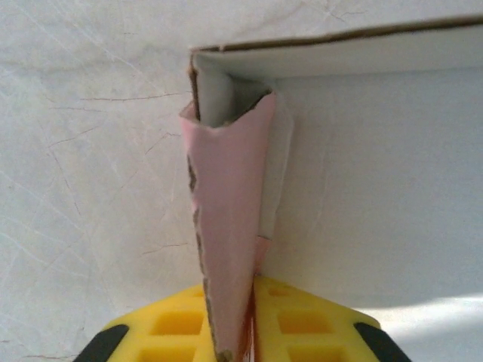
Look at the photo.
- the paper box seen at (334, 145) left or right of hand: right
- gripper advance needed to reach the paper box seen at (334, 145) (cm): 4.2
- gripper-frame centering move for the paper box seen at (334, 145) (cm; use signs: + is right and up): 3.7, 3.5
